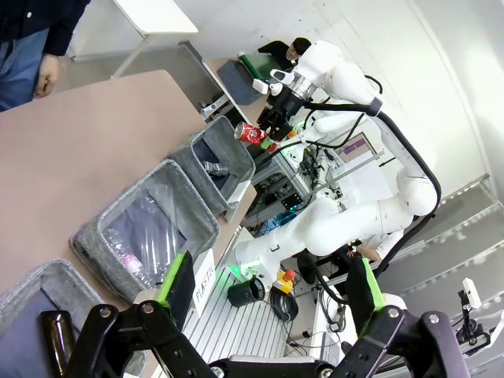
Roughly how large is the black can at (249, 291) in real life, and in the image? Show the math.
Physical span: about 12.4 cm
Edges: (229, 300), (263, 286)
Span in pixels = sqrt((263 - 229)^2 + (300 - 286)^2) = 37 px
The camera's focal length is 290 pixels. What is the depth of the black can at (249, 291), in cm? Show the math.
Depth = focal length * physical span / span in pixels = 290 * 12.4 / 37 = 97.2 cm
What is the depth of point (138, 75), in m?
0.84
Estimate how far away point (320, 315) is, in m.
1.11
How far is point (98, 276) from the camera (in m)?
0.47
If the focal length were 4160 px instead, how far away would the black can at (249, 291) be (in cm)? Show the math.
Depth = focal length * physical span / span in pixels = 4160 * 12.4 / 37 = 1394.2 cm
